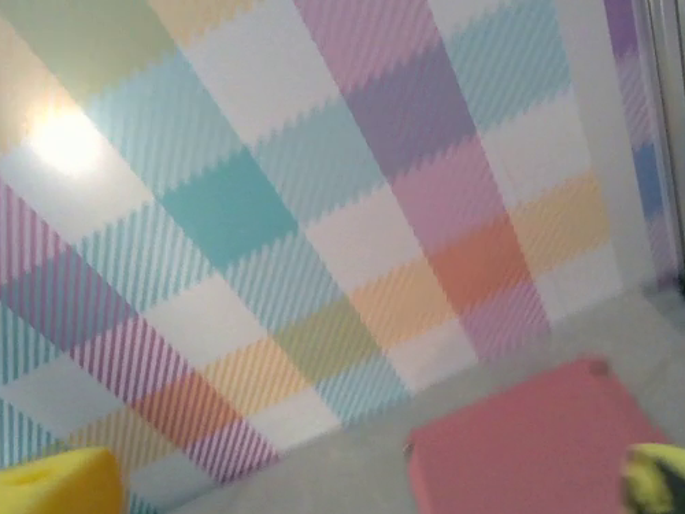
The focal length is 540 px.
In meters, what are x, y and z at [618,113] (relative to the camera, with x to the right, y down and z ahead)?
(0.247, -0.129, 0.472)

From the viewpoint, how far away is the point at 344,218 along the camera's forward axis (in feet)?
1.605

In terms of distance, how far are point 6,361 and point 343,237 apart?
344 millimetres

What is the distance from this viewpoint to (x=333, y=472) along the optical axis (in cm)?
58.6

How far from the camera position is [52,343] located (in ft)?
1.699

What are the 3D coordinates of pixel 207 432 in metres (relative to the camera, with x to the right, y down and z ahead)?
(-0.152, 0.198, 0.607)

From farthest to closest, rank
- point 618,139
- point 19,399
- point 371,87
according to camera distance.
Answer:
point 19,399
point 618,139
point 371,87

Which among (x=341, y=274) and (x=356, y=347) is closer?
(x=341, y=274)

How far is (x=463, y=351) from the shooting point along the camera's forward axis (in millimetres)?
595

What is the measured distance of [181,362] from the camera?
550 mm

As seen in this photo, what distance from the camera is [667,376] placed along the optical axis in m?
0.490

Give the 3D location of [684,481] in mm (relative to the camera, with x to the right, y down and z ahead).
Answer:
(49, 32, 74)

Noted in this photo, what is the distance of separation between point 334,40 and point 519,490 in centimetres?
39.9

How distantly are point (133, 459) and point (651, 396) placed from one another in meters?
0.554

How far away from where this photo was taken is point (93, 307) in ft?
1.653

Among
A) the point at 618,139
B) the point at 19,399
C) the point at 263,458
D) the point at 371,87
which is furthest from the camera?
the point at 263,458

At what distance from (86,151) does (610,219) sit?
0.483 metres

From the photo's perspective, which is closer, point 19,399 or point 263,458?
point 19,399

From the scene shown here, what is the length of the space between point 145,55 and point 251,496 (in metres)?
0.476

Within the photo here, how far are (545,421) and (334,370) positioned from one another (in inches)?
8.70

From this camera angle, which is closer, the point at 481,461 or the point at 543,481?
the point at 543,481

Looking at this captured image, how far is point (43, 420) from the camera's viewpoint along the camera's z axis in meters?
0.567

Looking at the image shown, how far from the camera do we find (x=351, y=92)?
0.431m
